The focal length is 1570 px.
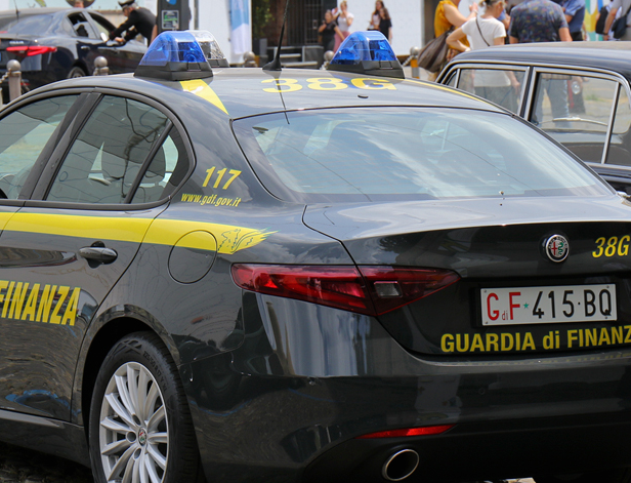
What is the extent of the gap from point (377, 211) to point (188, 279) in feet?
1.90

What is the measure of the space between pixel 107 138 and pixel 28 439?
1047mm

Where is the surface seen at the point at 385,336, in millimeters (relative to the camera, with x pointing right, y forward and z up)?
(189, 4241, -256)

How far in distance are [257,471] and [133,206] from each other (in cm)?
106

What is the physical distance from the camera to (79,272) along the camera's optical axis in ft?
16.4

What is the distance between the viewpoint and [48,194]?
5378 mm

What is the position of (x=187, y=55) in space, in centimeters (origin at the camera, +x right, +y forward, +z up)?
(-45, 549, 65)

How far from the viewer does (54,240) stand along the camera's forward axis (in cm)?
516

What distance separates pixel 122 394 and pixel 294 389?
0.75 metres

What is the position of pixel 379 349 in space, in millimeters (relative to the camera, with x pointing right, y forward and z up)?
(172, 4230, -289)

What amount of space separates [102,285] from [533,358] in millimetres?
1367

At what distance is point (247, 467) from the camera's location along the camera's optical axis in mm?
4375

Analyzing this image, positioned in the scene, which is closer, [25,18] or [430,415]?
[430,415]

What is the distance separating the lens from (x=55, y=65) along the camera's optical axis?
24.6 metres

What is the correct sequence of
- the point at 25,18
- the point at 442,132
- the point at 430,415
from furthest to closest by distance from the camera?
1. the point at 25,18
2. the point at 442,132
3. the point at 430,415

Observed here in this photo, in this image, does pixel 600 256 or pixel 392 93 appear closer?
pixel 600 256

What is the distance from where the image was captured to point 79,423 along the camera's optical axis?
197 inches

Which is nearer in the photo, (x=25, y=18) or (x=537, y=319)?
(x=537, y=319)

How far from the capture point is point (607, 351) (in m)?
4.52

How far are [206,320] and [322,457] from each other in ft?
1.71

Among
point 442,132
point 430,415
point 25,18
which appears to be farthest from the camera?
point 25,18

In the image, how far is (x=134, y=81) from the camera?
5.42m

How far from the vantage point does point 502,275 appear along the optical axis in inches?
171
